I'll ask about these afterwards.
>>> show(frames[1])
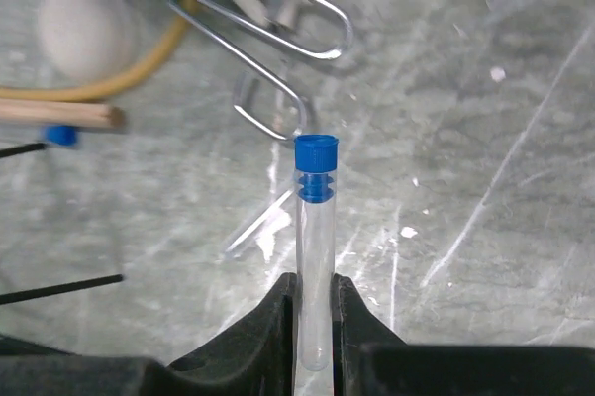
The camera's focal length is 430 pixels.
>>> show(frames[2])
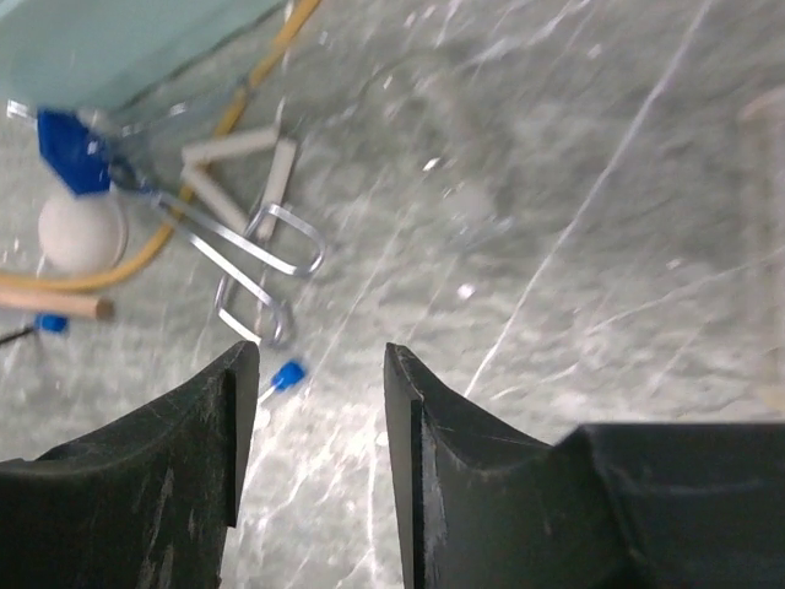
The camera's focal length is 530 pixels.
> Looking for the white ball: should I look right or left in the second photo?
Left
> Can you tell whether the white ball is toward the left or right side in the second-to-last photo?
Left
